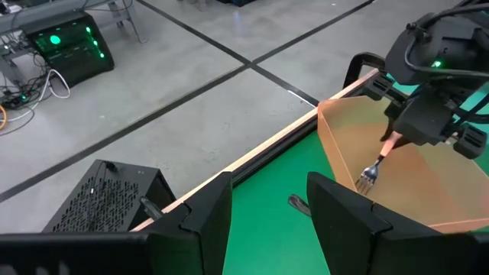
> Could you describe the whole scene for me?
A green work surface with a light-coloured edge holds an open brown box and a small dark object, while a black robot arm grips a fork over the box. Black gripper jaws reach in from the bottom of the picture. Beyond the table is a grey tiled floor with dark lines, and there is a black device with green lights at the upper left.
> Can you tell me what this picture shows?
A black robot arm holds a fork over an open box on a green tabletop, with black gripper jaws at the bottom edge of the view.
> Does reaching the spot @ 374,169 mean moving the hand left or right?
right
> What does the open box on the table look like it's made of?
It looks like it is made of brown cardboard.
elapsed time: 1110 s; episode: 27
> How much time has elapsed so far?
1110 s
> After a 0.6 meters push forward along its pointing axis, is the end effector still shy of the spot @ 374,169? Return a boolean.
false
